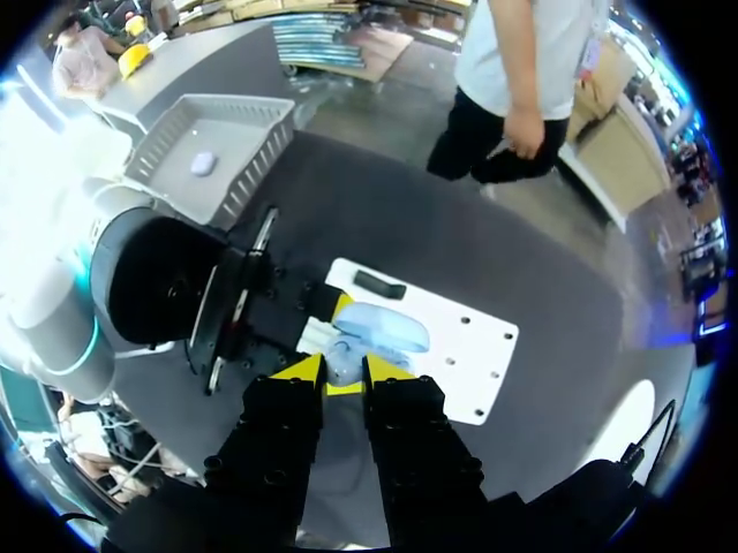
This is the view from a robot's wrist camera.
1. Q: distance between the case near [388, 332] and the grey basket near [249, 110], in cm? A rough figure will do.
46 centimeters.
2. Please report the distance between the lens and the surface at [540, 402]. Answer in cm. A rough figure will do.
27 centimeters.
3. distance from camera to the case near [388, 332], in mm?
107 millimeters.
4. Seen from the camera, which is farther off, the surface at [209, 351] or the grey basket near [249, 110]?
The grey basket near [249, 110].
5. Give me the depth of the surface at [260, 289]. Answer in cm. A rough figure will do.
14 centimeters.
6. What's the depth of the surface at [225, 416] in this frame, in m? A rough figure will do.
0.28 meters.
